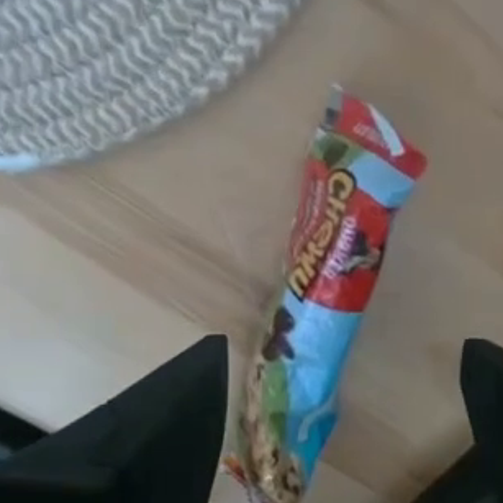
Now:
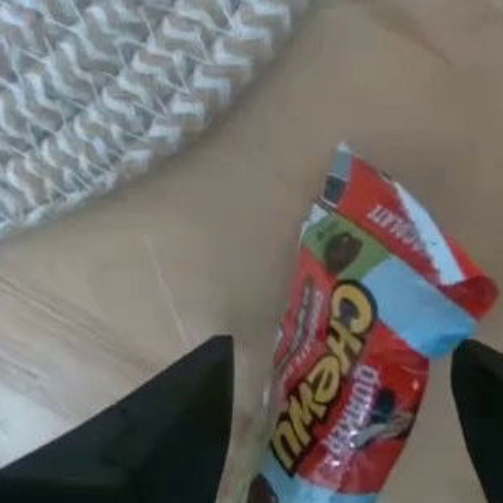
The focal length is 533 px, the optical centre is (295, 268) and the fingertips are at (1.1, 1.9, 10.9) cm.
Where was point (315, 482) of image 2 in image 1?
[317, 303]
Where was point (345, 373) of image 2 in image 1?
[336, 225]
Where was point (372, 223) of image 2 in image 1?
[355, 134]
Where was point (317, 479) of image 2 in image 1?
[319, 300]
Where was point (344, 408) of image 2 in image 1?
[336, 247]
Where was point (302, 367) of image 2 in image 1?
[309, 232]
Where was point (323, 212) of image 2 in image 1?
[323, 132]
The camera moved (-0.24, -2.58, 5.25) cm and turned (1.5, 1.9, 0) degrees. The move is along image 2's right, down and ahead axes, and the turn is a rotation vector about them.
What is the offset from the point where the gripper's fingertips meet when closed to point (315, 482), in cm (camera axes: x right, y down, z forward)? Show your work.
In image 1: (317, 303)
Lens distortion: small
With the camera's turn undone = (317, 303) rotated by (-1.5, -1.9, 0) degrees = (299, 317)
Parallax in y = 317 - 482 = -165 px
Pixels from centre = 317 - 268 = 49 px
Depth = (focal length * move down - pixels from centre * move ahead) / parallax = (533 * (-2.58) - 49 * 5.25) / (-165) = (-1375.14 - 257.25) / (-165) = -1632.39 / (-165) = 9.9 cm
Right of the camera = (x - centre x) * depth / focal length = (315 - 295) * 9.9 / 533 = 0.4 cm
Down from the camera = (y - centre y) * depth / focal length = (482 - 268) * 9.9 / 533 = 4.0 cm
From the fingertips = (right, down, depth) - fingertips = (0.4, 4.0, 9.9) - (1.1, 1.9, 10.9) = (-0.7, 2.1, -1.0) cm
Between the fingers? maybe
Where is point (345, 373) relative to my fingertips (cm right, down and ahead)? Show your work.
In image 1: (336, 225)
Lens distortion: small
With the camera's turn undone = (336, 225) rotated by (-1.5, -1.9, 0) degrees = (318, 239)
Parallax in y = 239 - 373 = -134 px
Pixels from centre = 239 - 268 = -29 px
Depth = (focal length * move down - pixels from centre * move ahead) / parallax = (533 * (-2.58) - (-29) * 5.25) / (-134) = (-1375.14 - (-152.25)) / (-134) = -1222.89 / (-134) = 9.1 cm
Right of the camera = (x - centre x) * depth / focal length = (345 - 295) * 9.1 / 533 = 0.9 cm
Down from the camera = (y - centre y) * depth / focal length = (373 - 268) * 9.1 / 533 = 1.8 cm
From the fingertips = (right, down, depth) - fingertips = (0.9, 1.8, 9.1) - (1.1, 1.9, 10.9) = (-0.2, -0.1, -1.8) cm
Between the fingers? yes
